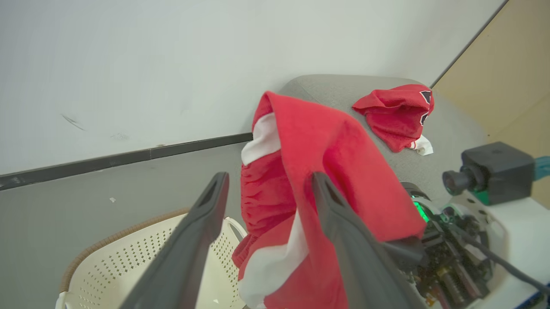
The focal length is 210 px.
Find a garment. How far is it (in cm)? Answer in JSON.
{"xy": [396, 108], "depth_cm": 47.8}
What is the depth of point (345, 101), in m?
0.582
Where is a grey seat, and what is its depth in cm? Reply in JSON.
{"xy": [455, 134], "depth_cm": 69.7}
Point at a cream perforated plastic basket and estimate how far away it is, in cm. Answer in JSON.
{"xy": [102, 276], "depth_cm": 36.4}
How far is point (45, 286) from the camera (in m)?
0.371
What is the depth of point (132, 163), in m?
0.622
